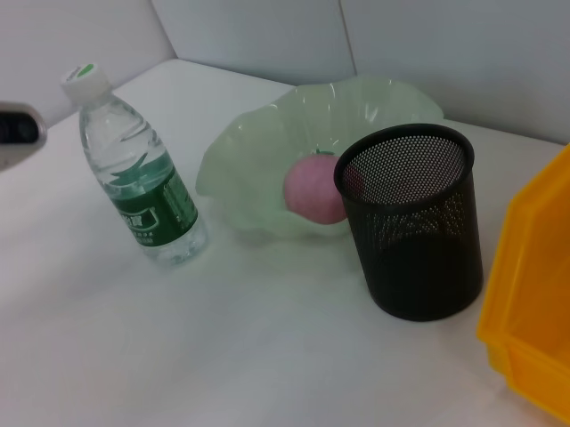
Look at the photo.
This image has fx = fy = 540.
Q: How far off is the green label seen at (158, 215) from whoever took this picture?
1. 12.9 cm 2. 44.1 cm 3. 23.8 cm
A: 2. 44.1 cm
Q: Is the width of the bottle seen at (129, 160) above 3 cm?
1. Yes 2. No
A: 1. Yes
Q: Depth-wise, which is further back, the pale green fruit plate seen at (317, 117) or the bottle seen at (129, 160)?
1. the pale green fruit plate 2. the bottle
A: 1. the pale green fruit plate
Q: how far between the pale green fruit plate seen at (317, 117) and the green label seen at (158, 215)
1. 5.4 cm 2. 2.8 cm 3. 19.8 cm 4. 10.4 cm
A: 3. 19.8 cm
